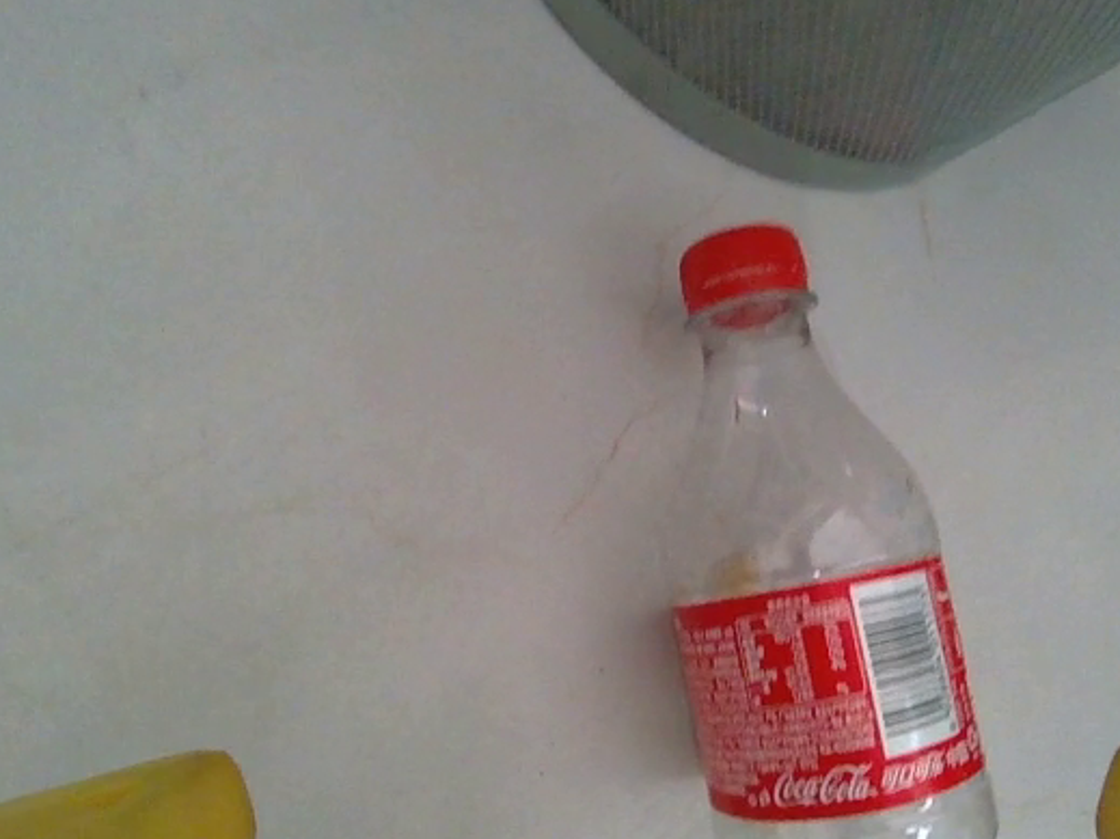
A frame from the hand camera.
To put the bottle near (816, 630) dead centre, is aiming the camera a bit more to the left the correct fix?
A) no
B) yes
A)

To centre the bottle near (816, 630) by extending the frame, which side should I extend, left or right?
A) right
B) left
A)

